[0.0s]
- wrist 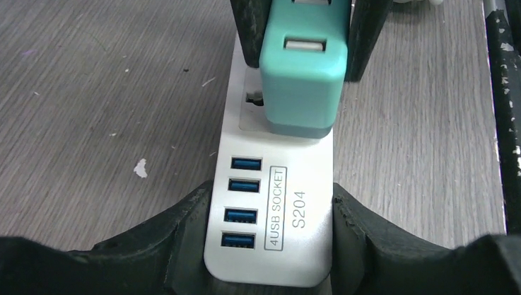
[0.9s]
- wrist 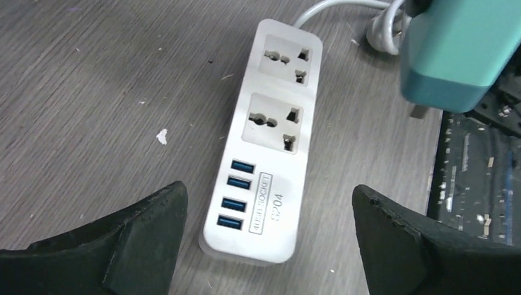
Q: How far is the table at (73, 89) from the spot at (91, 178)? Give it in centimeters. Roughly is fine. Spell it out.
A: six centimetres
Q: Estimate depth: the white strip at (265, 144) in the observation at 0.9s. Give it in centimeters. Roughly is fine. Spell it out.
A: eighteen centimetres
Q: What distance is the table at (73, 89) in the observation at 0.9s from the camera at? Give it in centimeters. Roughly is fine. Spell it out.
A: twenty centimetres
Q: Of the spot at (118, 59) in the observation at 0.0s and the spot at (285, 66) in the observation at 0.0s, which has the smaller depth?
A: the spot at (285, 66) in the observation at 0.0s
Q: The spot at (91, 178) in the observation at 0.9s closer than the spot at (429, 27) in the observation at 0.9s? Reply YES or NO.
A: NO
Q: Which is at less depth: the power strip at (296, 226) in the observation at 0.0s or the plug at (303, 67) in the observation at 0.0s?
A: the plug
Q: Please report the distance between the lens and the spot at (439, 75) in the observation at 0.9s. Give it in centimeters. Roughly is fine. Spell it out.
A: ten centimetres
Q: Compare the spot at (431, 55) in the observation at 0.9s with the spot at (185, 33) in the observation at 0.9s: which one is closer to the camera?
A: the spot at (431, 55) in the observation at 0.9s
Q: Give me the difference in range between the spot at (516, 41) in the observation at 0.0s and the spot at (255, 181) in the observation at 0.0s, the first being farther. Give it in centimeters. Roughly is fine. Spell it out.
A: eight centimetres
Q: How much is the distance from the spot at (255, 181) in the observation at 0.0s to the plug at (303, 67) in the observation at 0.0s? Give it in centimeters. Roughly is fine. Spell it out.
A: five centimetres
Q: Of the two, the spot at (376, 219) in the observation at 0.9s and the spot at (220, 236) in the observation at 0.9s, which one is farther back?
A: the spot at (220, 236) in the observation at 0.9s
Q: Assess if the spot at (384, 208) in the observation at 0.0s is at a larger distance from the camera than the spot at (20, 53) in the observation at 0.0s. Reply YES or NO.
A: NO
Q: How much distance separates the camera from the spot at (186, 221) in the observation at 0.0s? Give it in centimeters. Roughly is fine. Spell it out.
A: ten centimetres
